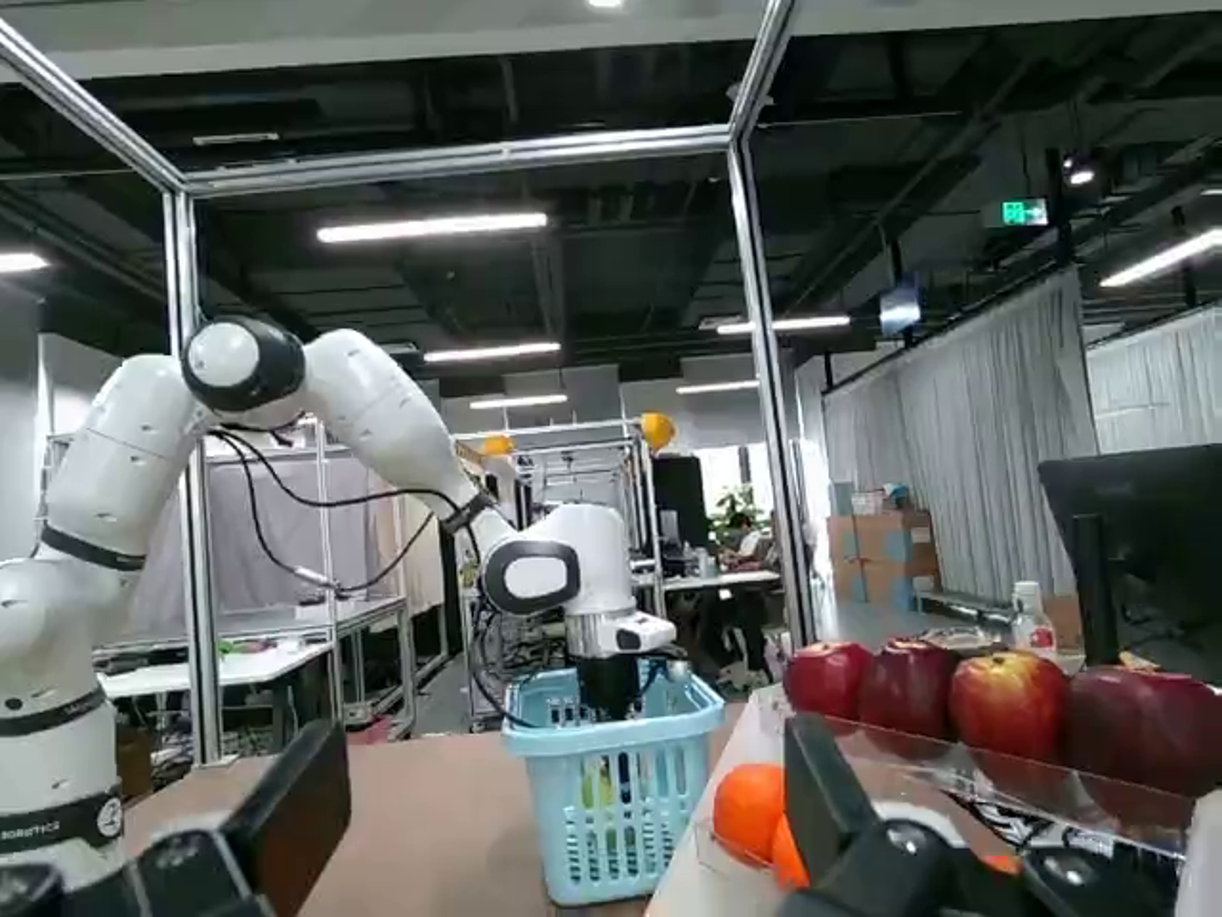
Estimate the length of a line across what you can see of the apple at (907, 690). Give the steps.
Real size ~ 8.1 cm
Opposite edges: (902, 756), (911, 640)
Apparent size = sqrt((911 - 902)**2 + (756 - 640)**2) = 116 px
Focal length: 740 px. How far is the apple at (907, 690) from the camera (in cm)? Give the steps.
Distance = focal length * real size / apparent size = 740 * 8.1 / 116 = 51.7 cm
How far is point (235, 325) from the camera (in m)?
0.682
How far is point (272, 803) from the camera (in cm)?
11.1
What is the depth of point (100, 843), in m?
0.694
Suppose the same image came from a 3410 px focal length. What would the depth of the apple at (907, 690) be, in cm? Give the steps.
Distance = focal length * real size / apparent size = 3410 * 8.1 / 116 = 238.1 cm
